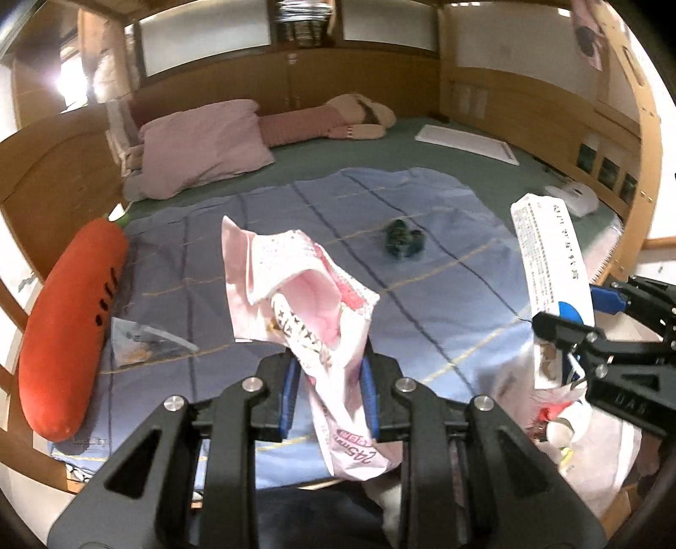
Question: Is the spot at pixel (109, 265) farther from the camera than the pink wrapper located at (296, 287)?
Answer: yes

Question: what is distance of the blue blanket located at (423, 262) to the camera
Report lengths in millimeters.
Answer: 438 millimeters

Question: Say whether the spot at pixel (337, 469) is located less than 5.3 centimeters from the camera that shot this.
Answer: no

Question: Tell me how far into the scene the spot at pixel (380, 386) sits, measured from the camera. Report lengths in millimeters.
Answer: 76 millimeters

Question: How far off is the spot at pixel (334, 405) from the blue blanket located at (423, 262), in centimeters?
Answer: 39.4 centimeters

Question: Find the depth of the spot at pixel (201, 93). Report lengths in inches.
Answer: 38.8 inches

